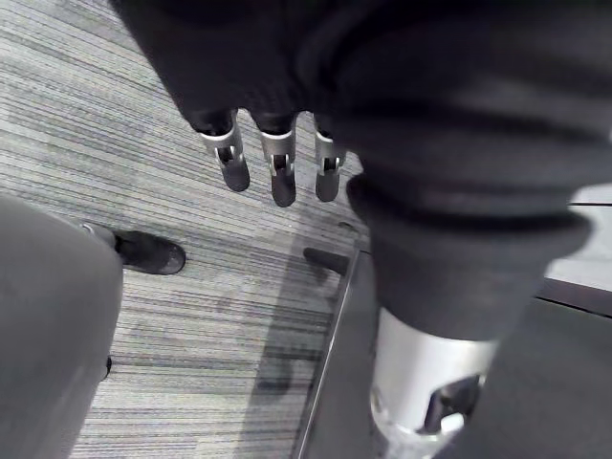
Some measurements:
The spot at pixel (163, 426) is at a depth of 54.2 cm.
The distance of the spot at pixel (163, 426) from the spot at pixel (225, 155) is about 61.5 cm.
From the lens, the spot at pixel (163, 393) is about 53.6 cm away.
